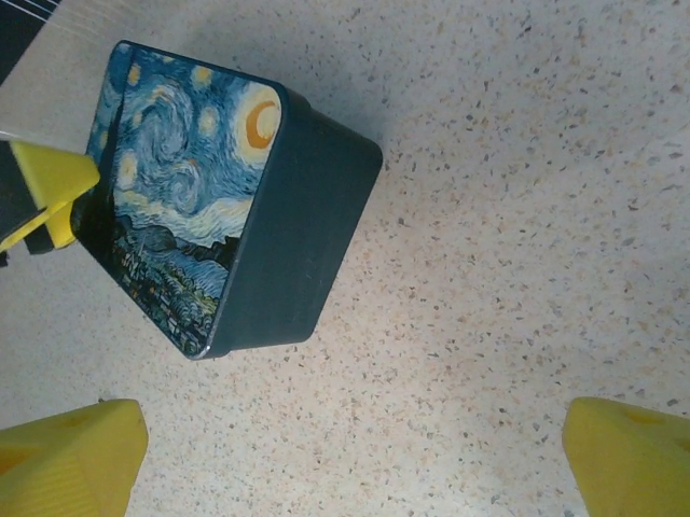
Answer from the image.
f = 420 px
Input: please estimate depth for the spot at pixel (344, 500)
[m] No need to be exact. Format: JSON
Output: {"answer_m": 0.23}
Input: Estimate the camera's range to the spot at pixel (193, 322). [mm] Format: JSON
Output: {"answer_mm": 193}
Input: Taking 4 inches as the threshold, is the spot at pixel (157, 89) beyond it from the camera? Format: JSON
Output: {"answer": true}
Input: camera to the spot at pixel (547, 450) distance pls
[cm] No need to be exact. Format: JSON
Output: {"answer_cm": 17}
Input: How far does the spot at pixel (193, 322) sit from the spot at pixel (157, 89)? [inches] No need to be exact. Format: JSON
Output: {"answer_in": 5}
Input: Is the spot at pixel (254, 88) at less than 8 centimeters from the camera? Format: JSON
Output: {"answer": false}
